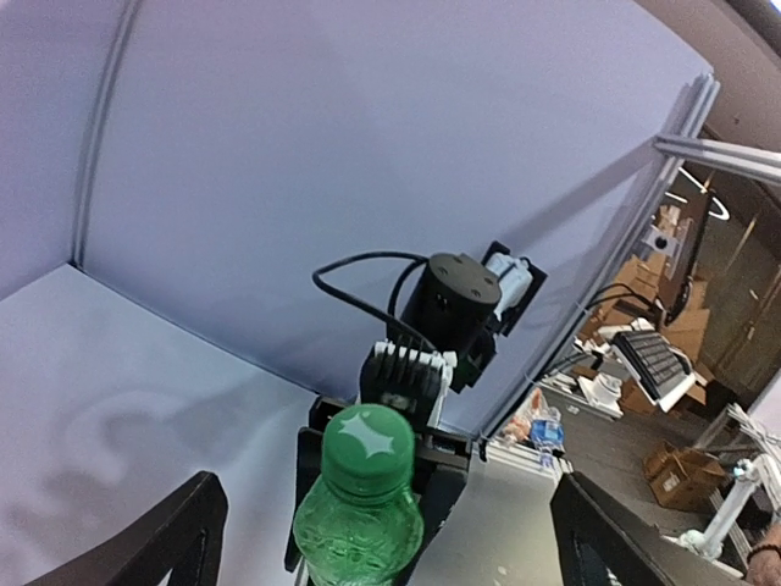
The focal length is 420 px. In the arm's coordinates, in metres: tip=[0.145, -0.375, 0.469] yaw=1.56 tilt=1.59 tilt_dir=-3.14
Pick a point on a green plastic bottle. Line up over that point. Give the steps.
Green plastic bottle: at (359, 521)
Going straight down, the gripper lands: below the picture
Offset right in the picture ~ 0.011 m
Offset up in the picture ~ 0.021 m
Picture right, in the arm's axes = (cos(yaw), sin(yaw)) = (cos(1.56), sin(1.56)) = (0.011, 1.000)
Picture up, in the arm's axes = (-sin(yaw), cos(yaw)) = (-1.000, 0.011)
Move = offset right * picture right + offset up * picture up = 0.011 * (0.011, 1.000) + 0.021 * (-1.000, 0.011) = (-0.021, 0.011) m
Target = tip + move = (0.145, -0.375) + (-0.021, 0.011) = (0.124, -0.364) m
Distance to move = sqrt((-0.021)**2 + 0.011**2) = 0.024 m
Already lined up (within 0.02 m)? 0.024 >= 0.02, so no
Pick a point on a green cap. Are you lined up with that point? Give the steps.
Green cap: at (370, 440)
Going straight down, the gripper lands: below the picture
Offset right in the picture ~ -0.002 m
Offset up in the picture ~ 0.027 m
Picture right, in the arm's axes = (cos(yaw), sin(yaw)) = (cos(1.56), sin(1.56)) = (0.011, 1.000)
Picture up, in the arm's axes = (-sin(yaw), cos(yaw)) = (-1.000, 0.011)
Move = offset right * picture right + offset up * picture up = -0.002 * (0.011, 1.000) + 0.027 * (-1.000, 0.011) = (-0.027, -0.002) m
Target = tip + move = (0.145, -0.375) + (-0.027, -0.002) = (0.118, -0.377) m
Distance to move = sqrt((-0.027)**2 + (-0.002)**2) = 0.027 m
Lined up (within 0.02 m)? 0.027 >= 0.02, so no
